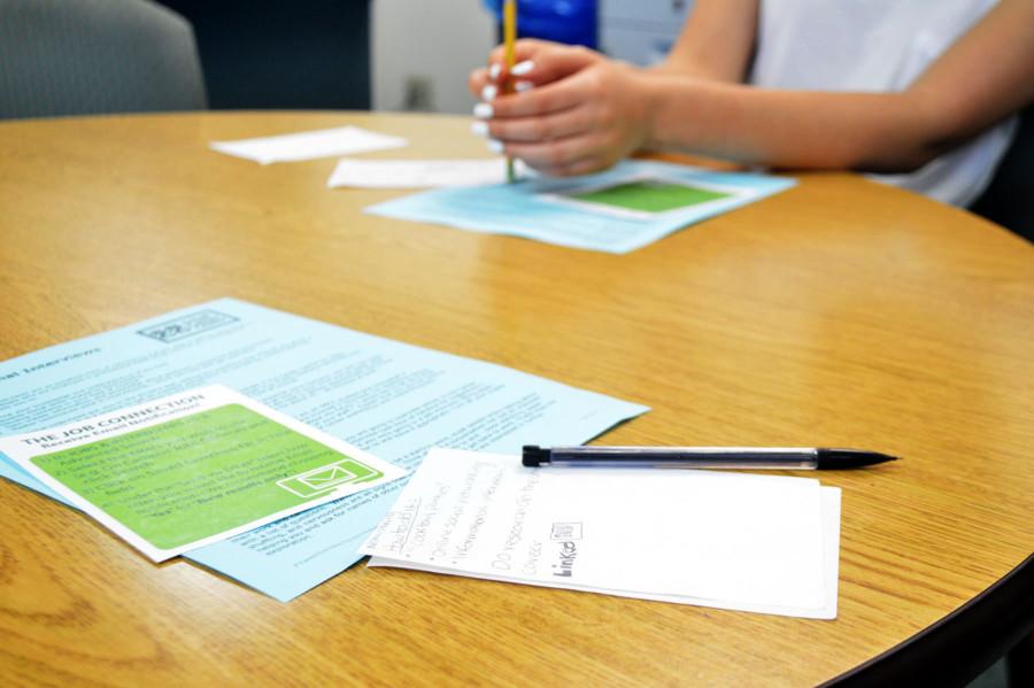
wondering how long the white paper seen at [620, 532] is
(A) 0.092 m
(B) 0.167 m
(B) 0.167 m
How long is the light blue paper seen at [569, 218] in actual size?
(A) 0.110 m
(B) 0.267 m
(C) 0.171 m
(B) 0.267 m
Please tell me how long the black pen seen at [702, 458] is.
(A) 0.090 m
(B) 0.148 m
(B) 0.148 m
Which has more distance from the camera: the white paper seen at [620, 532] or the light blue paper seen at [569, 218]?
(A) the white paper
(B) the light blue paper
(B) the light blue paper
